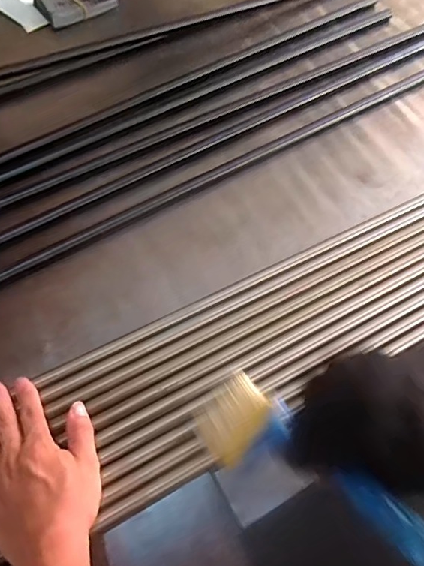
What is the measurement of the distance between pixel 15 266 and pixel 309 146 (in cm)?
42.2

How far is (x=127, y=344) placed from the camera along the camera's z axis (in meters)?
0.53

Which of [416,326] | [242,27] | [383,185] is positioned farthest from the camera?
[242,27]

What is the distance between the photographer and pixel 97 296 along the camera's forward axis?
1.795ft

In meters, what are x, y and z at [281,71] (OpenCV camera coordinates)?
(0.110, -0.335, 0.736)

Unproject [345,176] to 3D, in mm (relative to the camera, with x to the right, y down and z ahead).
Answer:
(184, -147, 643)

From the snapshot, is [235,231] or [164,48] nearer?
[235,231]

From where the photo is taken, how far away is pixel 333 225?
0.60 meters

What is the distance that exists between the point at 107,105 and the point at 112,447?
488 millimetres

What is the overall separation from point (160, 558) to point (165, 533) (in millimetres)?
20

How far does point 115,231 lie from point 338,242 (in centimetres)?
28.2

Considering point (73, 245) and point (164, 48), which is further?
point (164, 48)

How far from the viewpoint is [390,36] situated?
776 millimetres

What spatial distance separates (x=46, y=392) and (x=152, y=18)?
0.66 metres

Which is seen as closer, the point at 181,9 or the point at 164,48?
the point at 164,48

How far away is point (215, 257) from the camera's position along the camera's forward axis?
580mm

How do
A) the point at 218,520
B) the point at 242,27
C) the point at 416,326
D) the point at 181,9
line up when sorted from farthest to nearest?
the point at 181,9 > the point at 242,27 > the point at 416,326 > the point at 218,520

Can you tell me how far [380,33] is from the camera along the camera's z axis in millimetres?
781

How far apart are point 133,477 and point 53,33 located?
688 millimetres

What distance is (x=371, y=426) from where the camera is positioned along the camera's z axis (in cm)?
31.3

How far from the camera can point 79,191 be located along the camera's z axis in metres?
0.65

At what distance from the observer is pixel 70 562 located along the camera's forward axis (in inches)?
14.38

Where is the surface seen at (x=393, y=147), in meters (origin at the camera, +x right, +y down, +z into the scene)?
(0.261, -0.195, 0.673)
